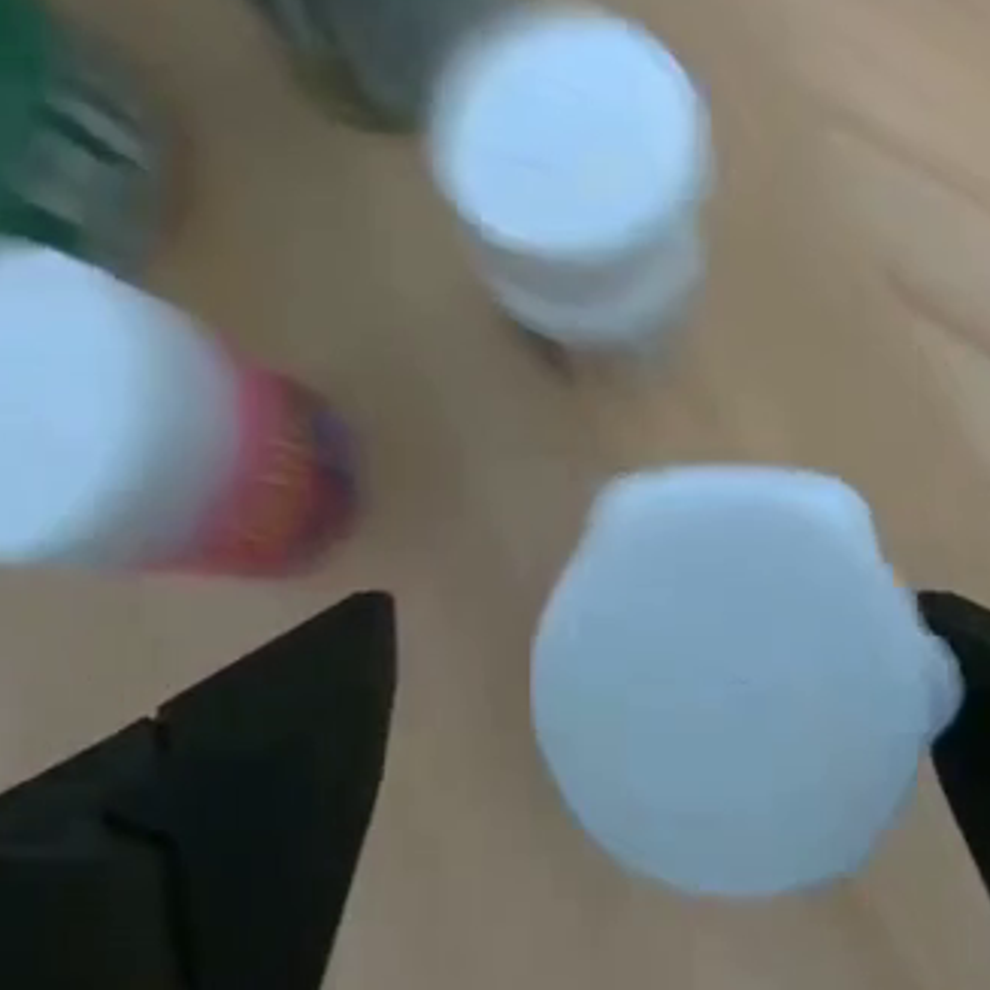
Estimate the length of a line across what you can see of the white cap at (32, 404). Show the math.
Real size: about 3.7 cm
Edges: (29, 560), (37, 245)
Size in the image = sqrt((37 - 29)^2 + (560 - 245)^2) = 315 px
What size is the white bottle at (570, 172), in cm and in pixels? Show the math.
Real size: about 4.9 cm
Edges: (570, 7), (570, 346)
Size in the image = 346 - 7 = 339 px
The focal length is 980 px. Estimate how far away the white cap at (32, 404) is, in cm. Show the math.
Distance from the camera = focal length * real size / size in the image = 980 * 3.7 / 315 = 11.5 cm
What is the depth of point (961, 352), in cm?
22.3
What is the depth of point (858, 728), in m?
0.080
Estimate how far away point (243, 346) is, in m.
0.193
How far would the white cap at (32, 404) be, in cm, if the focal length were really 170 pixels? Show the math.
Distance from the camera = focal length * real size / size in the image = 170 * 3.7 / 315 = 2.0 cm
